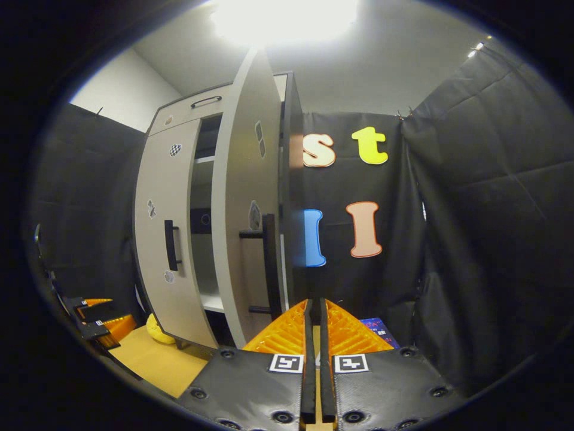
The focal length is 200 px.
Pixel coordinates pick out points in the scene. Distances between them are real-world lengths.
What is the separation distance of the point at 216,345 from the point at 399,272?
938mm

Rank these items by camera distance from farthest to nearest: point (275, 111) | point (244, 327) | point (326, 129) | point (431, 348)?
point (326, 129)
point (431, 348)
point (275, 111)
point (244, 327)

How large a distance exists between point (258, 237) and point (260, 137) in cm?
18.4

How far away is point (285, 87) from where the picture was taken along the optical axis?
17.69 inches

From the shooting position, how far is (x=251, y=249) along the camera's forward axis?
225 mm

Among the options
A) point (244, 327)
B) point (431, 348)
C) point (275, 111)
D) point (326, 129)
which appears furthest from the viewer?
point (326, 129)

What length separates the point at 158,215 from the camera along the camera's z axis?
42.2 cm

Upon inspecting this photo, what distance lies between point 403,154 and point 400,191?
0.879ft

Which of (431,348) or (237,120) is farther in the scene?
(431,348)

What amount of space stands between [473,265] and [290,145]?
0.820 meters

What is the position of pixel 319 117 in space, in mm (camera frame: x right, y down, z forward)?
(177, -684, 1033)

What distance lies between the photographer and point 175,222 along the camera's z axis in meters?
0.418

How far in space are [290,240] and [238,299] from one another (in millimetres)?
272

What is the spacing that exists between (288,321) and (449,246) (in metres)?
0.876

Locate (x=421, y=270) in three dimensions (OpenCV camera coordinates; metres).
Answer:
(0.704, 0.332, 0.798)

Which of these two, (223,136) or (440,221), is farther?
(440,221)

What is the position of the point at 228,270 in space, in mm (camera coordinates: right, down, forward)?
(-56, 57, 168)

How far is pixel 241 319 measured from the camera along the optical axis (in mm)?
172

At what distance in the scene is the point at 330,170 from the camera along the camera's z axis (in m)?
0.981

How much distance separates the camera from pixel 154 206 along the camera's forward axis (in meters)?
0.425

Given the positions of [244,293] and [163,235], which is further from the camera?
[163,235]

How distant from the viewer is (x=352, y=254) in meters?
0.922

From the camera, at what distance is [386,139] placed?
3.102 ft
